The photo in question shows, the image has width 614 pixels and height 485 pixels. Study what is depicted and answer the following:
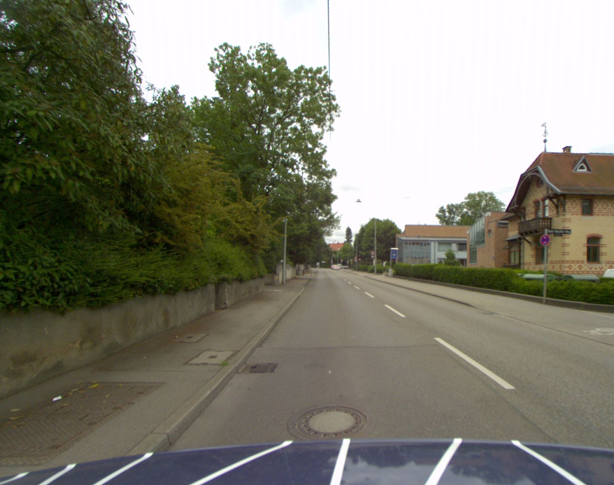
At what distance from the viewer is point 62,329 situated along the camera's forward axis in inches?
182

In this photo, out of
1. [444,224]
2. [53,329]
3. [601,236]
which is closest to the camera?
[53,329]

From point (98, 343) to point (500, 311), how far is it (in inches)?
412

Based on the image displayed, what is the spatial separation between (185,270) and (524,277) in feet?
48.3

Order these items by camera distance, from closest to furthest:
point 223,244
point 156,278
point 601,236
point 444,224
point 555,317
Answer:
point 156,278, point 555,317, point 223,244, point 601,236, point 444,224

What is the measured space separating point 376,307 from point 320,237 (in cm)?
2693

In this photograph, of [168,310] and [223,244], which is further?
[223,244]

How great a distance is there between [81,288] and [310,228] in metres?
32.6

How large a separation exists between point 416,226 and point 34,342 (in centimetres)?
6461

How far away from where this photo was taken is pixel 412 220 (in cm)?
6373

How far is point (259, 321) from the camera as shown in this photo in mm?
9314

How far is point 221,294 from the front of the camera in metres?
11.1

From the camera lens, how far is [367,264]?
224 ft

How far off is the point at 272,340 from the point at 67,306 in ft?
13.0

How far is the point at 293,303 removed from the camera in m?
13.9

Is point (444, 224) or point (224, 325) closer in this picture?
point (224, 325)

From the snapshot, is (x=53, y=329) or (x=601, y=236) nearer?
(x=53, y=329)

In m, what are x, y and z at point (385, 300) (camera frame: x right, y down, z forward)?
(3.02, 2.21, 12.19)

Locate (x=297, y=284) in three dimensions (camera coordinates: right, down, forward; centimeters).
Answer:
(-67, 352, 2720)

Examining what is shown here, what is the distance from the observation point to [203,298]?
9.33 metres

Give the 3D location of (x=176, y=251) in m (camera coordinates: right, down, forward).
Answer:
(-2.68, 0.23, 7.33)

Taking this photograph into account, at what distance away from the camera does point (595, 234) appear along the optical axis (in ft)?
73.9

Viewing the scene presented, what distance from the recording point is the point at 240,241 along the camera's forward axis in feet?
46.2
